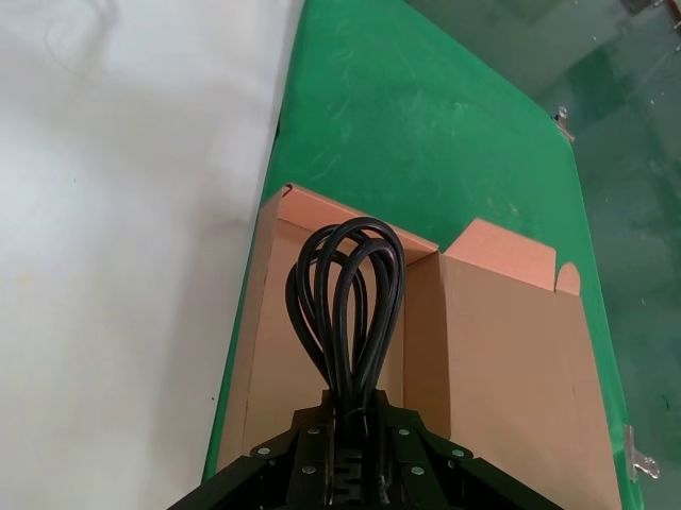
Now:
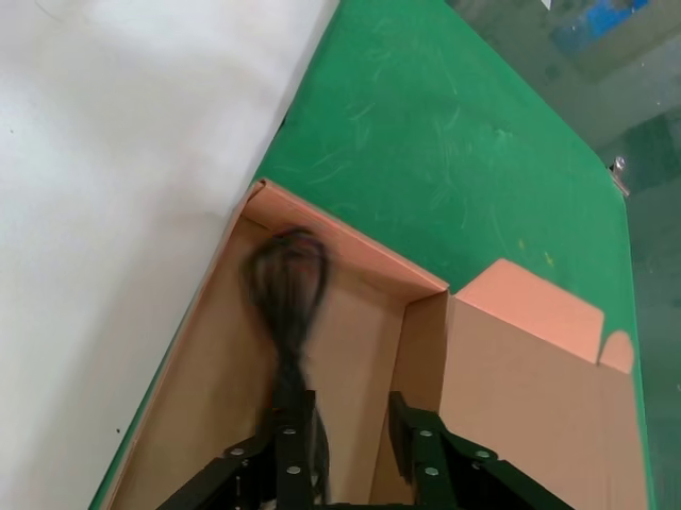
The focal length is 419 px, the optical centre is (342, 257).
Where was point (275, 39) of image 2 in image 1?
[255, 57]
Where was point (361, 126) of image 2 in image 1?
[342, 123]
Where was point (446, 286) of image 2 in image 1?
[436, 247]
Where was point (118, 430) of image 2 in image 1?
[213, 398]
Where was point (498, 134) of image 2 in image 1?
[456, 106]
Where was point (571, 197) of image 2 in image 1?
[525, 151]
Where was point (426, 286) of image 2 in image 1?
[421, 249]
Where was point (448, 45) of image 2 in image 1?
[400, 32]
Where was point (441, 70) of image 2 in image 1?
[398, 58]
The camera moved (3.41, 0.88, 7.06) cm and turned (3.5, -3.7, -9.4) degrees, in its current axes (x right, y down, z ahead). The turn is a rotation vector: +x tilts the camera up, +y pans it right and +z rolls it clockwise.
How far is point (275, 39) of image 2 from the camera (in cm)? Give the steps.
Match in image 1: (255, 57)
Lens distortion: small
With the camera's turn undone = (255, 57) rotated by (-3.5, 3.7, 9.4) degrees = (315, 80)
Shift in y = 80 - 39 = 41 px
Pixels from centre = 80 - 257 = -177 px
Depth = (focal length * move down - pixels from centre * move ahead) / shift = (419 * 0.88 - (-177) * 7.06) / 41 = (368.72 - (-1249.62)) / 41 = 1618.34 / 41 = 39.5 cm
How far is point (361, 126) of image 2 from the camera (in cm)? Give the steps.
Match in image 1: (342, 123)
Lens distortion: small
With the camera's turn undone = (342, 123) rotated by (-3.5, 3.7, 9.4) degrees = (388, 154)
Shift in y = 154 - 126 = 28 px
Pixels from centre = 154 - 257 = -103 px
Depth = (focal length * move down - pixels from centre * move ahead) / shift = (419 * 0.88 - (-103) * 7.06) / 28 = (368.72 - (-727.18)) / 28 = 1095.9 / 28 = 39.1 cm
